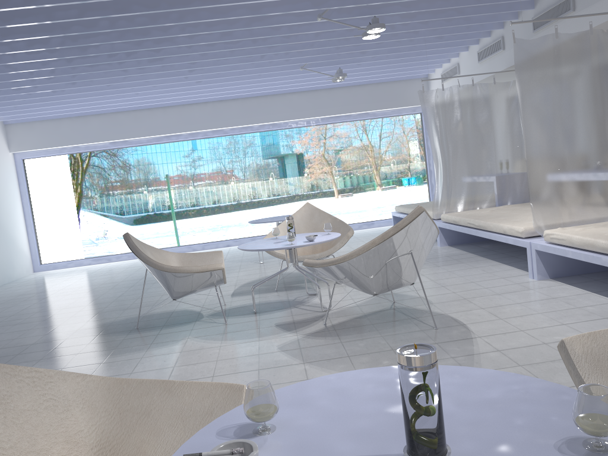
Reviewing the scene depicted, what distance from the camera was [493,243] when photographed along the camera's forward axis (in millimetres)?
6049

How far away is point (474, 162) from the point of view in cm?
629

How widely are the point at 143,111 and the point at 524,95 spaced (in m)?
6.39

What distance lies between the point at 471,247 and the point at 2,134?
7298mm

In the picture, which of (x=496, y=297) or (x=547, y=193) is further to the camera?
(x=547, y=193)

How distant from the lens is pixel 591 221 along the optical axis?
418 cm

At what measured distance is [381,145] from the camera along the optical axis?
1079 cm

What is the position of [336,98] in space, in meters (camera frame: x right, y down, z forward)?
(0.56, -2.19, 8.87)

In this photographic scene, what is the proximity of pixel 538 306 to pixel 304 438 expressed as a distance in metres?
2.88

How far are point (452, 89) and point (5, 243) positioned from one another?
679 centimetres

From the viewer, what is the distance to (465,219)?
5.43 m

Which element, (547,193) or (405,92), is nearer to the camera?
(547,193)

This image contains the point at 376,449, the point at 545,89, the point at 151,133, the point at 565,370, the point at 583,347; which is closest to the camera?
the point at 376,449

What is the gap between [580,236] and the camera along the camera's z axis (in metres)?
3.53

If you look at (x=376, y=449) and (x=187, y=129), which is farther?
(x=187, y=129)

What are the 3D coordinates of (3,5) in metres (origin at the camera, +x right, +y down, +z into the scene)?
(-2.13, -1.58, 3.74)

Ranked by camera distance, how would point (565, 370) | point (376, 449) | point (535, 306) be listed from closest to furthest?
point (376, 449) → point (565, 370) → point (535, 306)

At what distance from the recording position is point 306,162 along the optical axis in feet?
35.1

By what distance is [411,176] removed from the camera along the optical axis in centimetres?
1090

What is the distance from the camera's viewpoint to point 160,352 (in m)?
3.43

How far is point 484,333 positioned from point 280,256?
225 centimetres

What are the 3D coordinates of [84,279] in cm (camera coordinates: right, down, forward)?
(-301, 71, 722)

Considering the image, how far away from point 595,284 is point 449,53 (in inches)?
187
